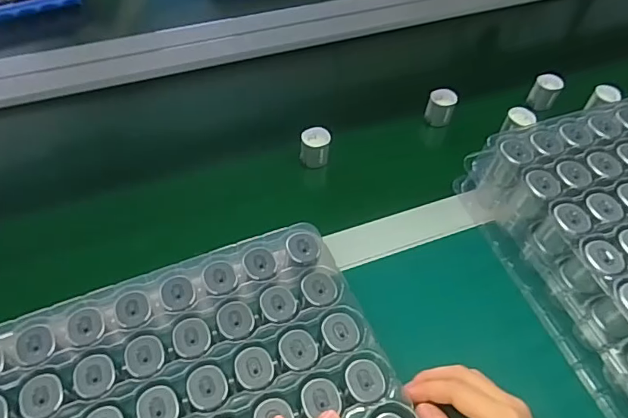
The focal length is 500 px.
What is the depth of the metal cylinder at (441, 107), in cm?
59.7
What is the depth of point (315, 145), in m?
0.53
